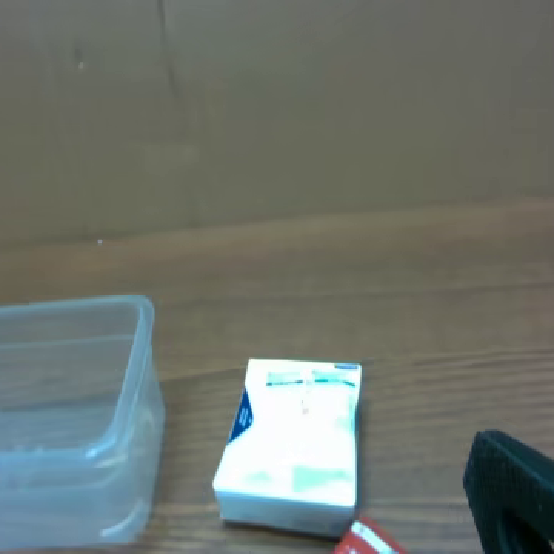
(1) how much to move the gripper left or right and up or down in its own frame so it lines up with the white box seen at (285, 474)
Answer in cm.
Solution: right 3.5 cm, down 15.1 cm
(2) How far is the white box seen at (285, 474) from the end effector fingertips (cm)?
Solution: approx 20.9 cm
